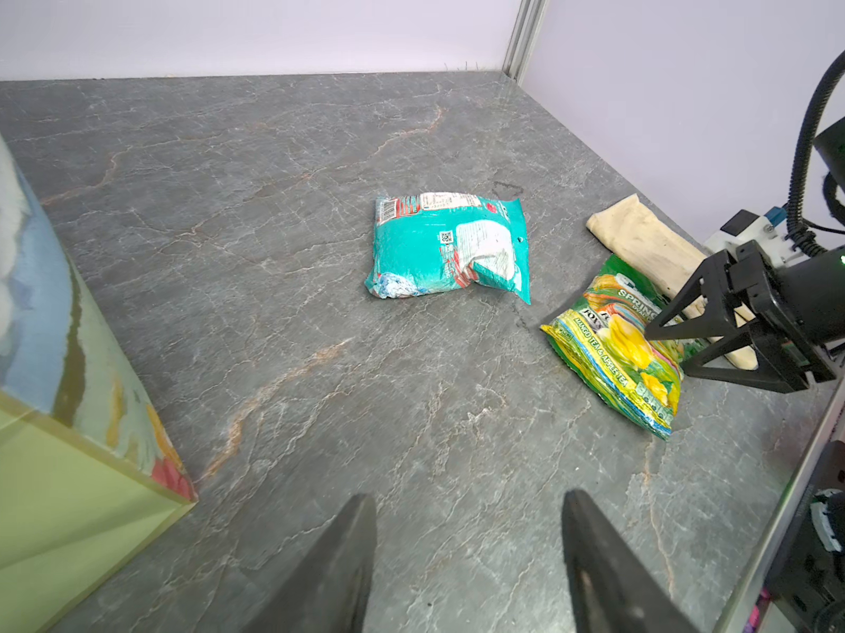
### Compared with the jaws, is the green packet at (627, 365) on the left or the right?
Right.

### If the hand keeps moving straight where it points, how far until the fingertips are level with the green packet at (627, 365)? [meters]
0.197 m.

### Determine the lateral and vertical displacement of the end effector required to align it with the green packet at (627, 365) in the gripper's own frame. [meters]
0.147 m right, 0.092 m down.

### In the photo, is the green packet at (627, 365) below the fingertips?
No.

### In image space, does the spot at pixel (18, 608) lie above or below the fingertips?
Below.

